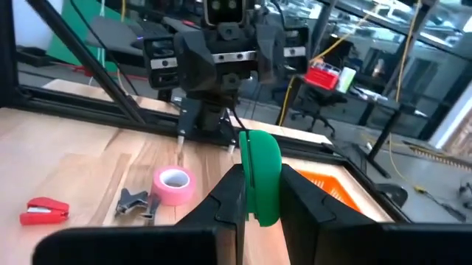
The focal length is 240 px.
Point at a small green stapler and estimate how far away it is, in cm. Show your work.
Position in the image: (261, 177)
Opposite edges: (258, 130), (268, 226)
Apparent span = sqrt((268 - 258)^2 + (226 - 130)^2) = 97 px
True span ≈ 3.8 cm
Distance from the camera = focal length * true span / apparent span = 240 * 3.8 / 97 = 9.4 cm
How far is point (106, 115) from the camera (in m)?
0.461
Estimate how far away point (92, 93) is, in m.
0.551
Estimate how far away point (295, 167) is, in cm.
53.3
